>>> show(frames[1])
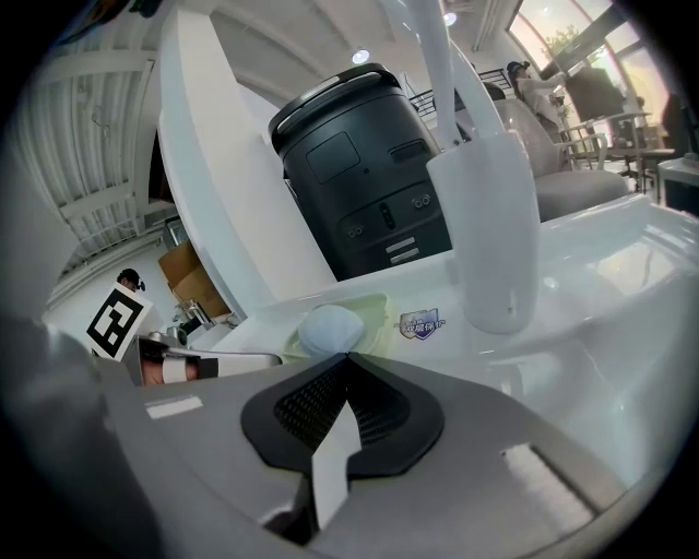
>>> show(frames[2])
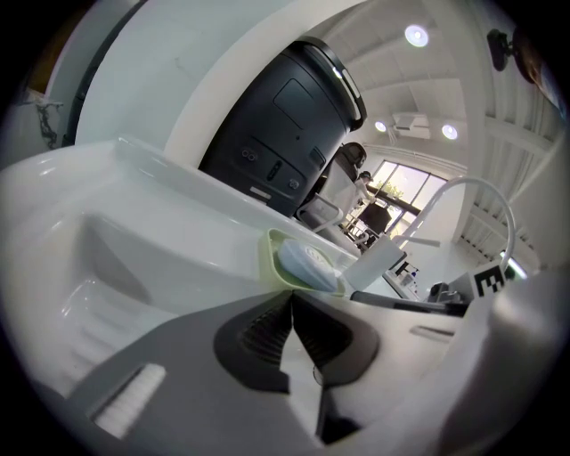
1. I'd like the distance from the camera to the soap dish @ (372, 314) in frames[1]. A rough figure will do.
That's 0.17 metres.
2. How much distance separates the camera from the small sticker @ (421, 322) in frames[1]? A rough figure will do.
It's about 0.13 metres away.
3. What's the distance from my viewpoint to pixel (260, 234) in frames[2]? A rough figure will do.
The depth is 0.17 metres.
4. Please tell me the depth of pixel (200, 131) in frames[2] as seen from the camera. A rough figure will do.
0.21 metres, roughly.
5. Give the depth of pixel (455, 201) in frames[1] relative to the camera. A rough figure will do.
Close to 0.07 metres.
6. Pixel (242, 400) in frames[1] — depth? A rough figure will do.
Approximately 0.05 metres.
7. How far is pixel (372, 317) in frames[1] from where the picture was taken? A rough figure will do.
Depth: 0.16 metres.
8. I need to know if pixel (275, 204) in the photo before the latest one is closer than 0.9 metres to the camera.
yep
